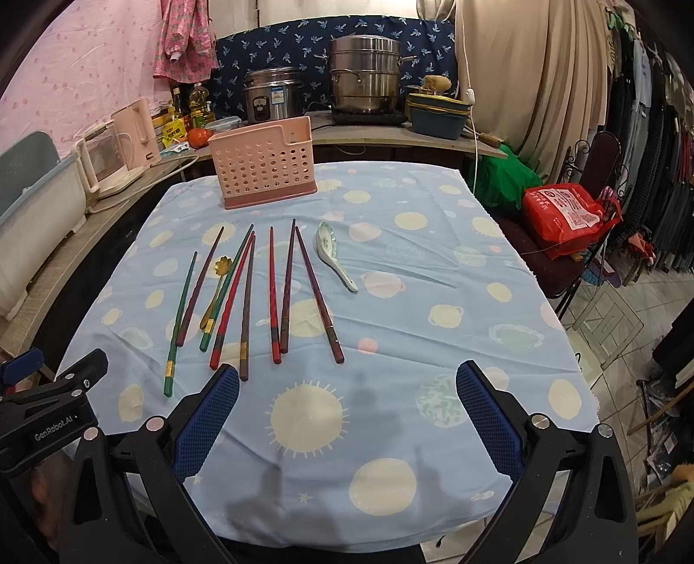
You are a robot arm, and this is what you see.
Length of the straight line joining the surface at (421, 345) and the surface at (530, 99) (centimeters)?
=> 135.6 centimetres
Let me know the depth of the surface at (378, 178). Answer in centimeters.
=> 53.7 centimetres
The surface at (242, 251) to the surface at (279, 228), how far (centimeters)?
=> 7.1 centimetres
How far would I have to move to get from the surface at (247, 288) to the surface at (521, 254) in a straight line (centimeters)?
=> 91.9 centimetres
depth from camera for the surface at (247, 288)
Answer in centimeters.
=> 30.8 centimetres
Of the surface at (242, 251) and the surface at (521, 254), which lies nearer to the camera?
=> the surface at (242, 251)
